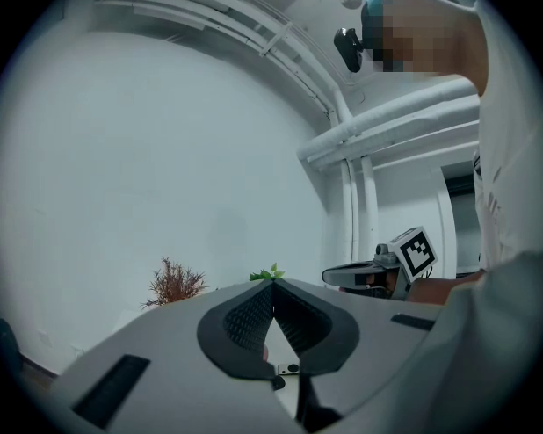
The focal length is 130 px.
For this image, is the camera closer to the spot at (x=328, y=252) or not, when compared with the spot at (x=199, y=141)? Write 1 for yes and 0 for no. 0
i need the depth for the spot at (x=175, y=235)
I need it in cm. 51.2 centimeters.
What distance separates the spot at (x=333, y=298) from the spot at (x=218, y=97) in cm? 115.4 centimeters.
what is distance of the spot at (x=333, y=298) to the camera
I need it in cm. 7.4 centimeters.
Where along the depth axis is the spot at (x=217, y=244), counting from the camera in cm? 62.9 centimeters.
Which has more distance from the camera: the spot at (x=218, y=97) or the spot at (x=216, y=300)? The spot at (x=218, y=97).
how far between the spot at (x=217, y=244) and the spot at (x=328, y=252)
I need it in cm. 112.6 centimeters.
